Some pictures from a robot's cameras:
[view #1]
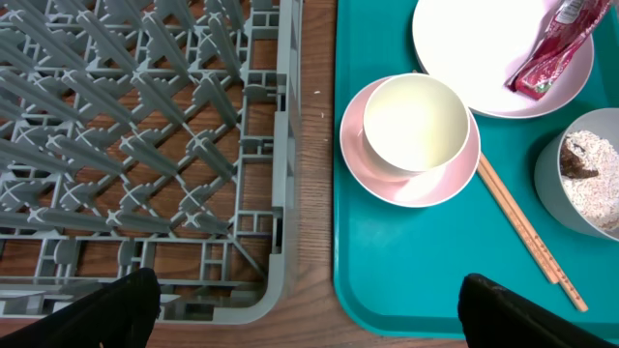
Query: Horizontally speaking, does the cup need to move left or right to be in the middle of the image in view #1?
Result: left
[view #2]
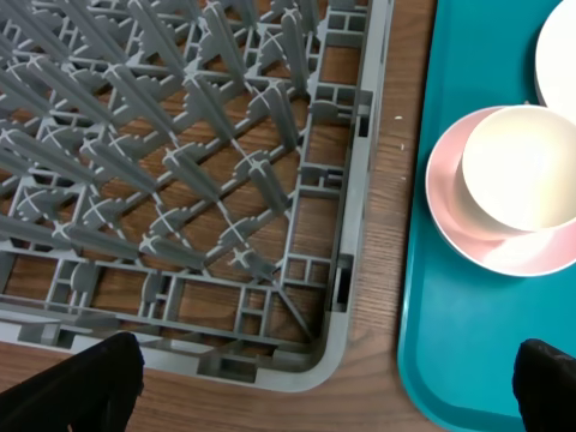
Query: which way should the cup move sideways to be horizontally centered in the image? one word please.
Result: left
